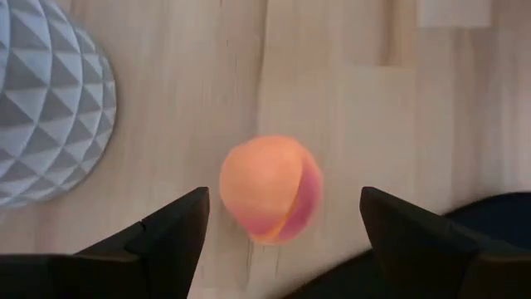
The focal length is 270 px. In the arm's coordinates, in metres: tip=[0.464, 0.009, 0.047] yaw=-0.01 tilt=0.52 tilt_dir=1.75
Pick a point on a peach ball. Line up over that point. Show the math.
Peach ball: pixel (271, 190)
Where the gripper would land: (290, 196)
Error right in the image ≈ -0.008 m
Error up in the image ≈ 0.003 m
Image right, in the arm's axes = (cos(yaw), sin(yaw)) = (cos(-0.01), sin(-0.01)) = (1.000, -0.010)
Image up, in the arm's axes = (-sin(yaw), cos(yaw)) = (0.010, 1.000)
Move = error right × image right + error up × image up = -0.008 × (1.000, -0.010) + 0.003 × (0.010, 1.000) = (-0.008, 0.003) m
Goal = tip + move = (0.464, 0.009) + (-0.008, 0.003) = (0.456, 0.012) m
Length of the move = √((-0.008)² + 0.003²) = 0.009 m
Lined up already (within 0.02 m)? 0.009 < 0.02, so yes
